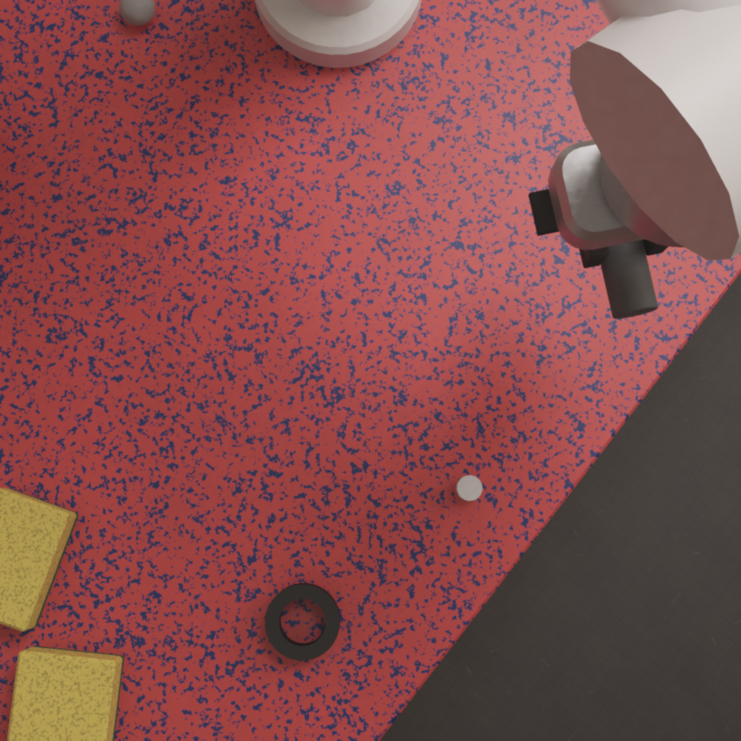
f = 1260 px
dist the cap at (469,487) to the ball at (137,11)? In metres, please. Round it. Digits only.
0.42
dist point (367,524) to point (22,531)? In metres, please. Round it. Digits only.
0.24
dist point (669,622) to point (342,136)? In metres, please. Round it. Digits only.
0.90
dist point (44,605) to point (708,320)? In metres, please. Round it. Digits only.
1.01
